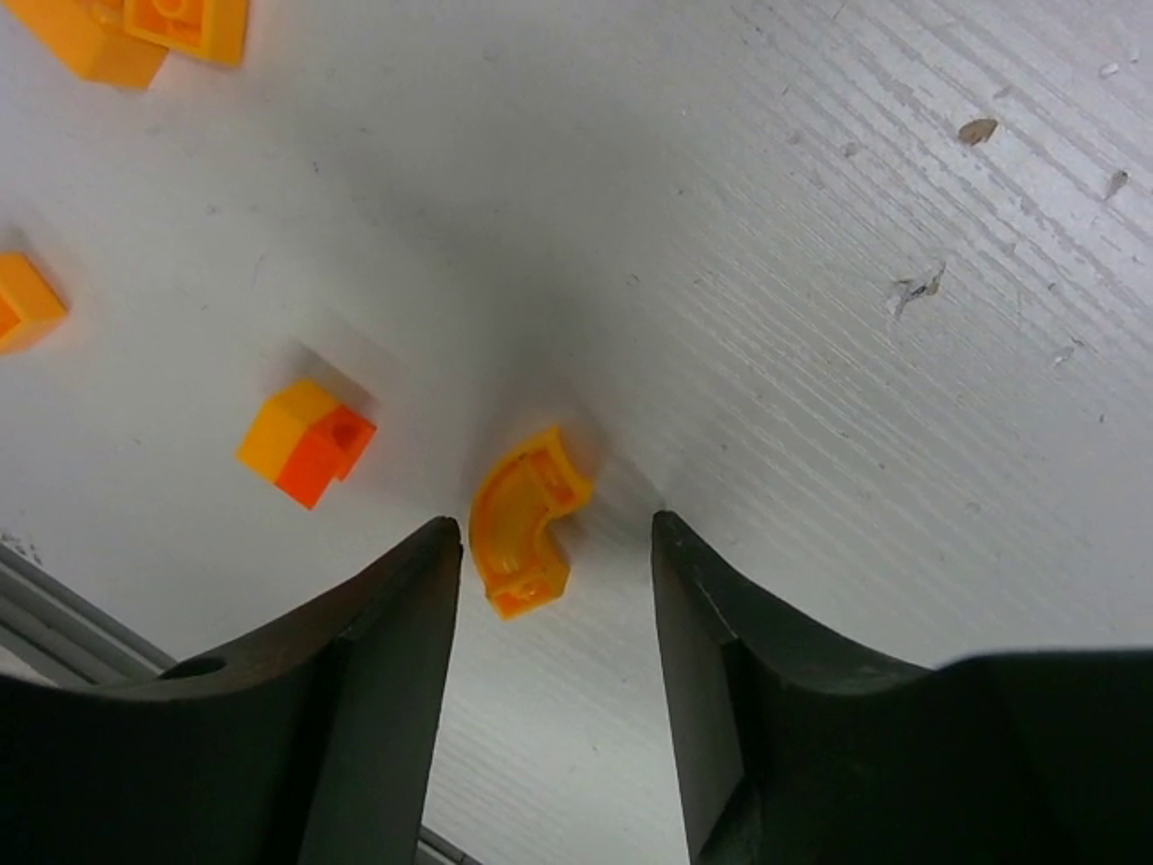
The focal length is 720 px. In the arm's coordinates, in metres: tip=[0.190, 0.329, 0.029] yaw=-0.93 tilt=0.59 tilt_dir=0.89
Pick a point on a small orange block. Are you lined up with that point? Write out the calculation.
Small orange block: at (202, 27)
Spot straight below the gripper: (555, 529)
Gap right in the picture: about -0.057 m
Gap up in the picture: about 0.095 m
Picture right, in the arm's axes = (cos(yaw), sin(yaw)) = (cos(-0.93), sin(-0.93)) = (0.598, -0.802)
Picture up, in the arm's axes = (-sin(yaw), cos(yaw)) = (0.802, 0.598)
Move = gap right * picture right + gap up * picture up = -0.057 * (0.598, -0.802) + 0.095 * (0.802, 0.598) = (0.042, 0.103) m
Target = tip + move = (0.190, 0.329) + (0.042, 0.103) = (0.232, 0.432) m
Distance to move = sqrt(0.042^2 + 0.103^2) = 0.111 m
Lined up (within 0.02 m)? 0.111 >= 0.02, so no
